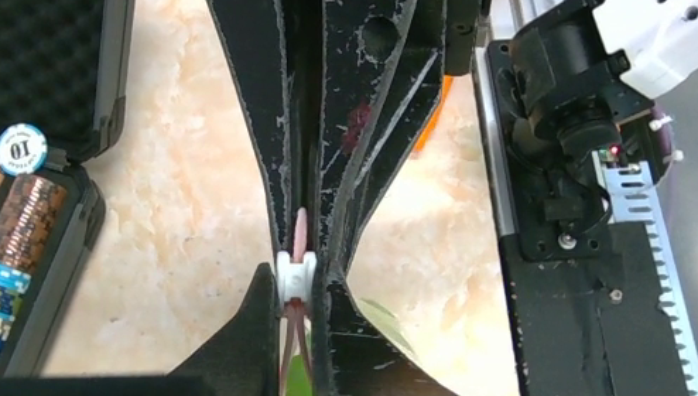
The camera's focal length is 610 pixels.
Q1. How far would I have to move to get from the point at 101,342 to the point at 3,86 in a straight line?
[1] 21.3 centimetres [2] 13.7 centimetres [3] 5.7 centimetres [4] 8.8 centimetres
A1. 1

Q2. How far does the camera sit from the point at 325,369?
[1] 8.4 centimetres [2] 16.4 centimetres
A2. 1

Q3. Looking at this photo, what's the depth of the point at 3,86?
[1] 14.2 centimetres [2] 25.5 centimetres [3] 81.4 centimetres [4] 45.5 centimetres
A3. 4

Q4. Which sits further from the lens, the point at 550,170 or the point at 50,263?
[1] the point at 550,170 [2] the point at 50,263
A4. 1

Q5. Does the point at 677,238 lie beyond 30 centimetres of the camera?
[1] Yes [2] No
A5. 1

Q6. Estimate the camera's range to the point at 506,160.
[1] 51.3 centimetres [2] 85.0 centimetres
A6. 1

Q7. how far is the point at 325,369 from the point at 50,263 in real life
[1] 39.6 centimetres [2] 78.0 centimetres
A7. 1

